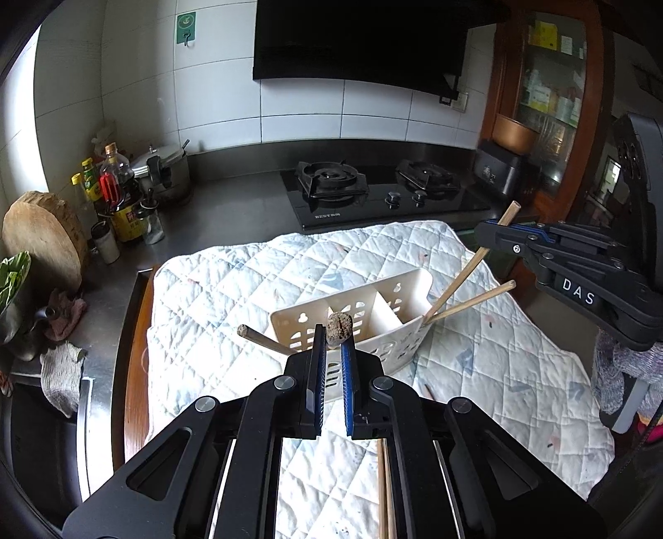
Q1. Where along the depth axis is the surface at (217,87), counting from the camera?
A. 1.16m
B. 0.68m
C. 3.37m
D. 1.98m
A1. B

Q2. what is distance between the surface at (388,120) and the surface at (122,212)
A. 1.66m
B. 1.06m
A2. B

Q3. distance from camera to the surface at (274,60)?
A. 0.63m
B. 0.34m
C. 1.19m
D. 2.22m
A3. A

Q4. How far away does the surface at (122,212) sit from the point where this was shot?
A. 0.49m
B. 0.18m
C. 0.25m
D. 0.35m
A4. A

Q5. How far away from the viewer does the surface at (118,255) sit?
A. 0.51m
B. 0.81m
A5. A

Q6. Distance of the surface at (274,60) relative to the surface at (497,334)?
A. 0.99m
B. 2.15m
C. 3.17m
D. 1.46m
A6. A

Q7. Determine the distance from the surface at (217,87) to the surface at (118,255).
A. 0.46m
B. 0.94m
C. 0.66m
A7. C

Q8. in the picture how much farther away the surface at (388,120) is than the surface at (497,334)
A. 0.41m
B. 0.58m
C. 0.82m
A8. B

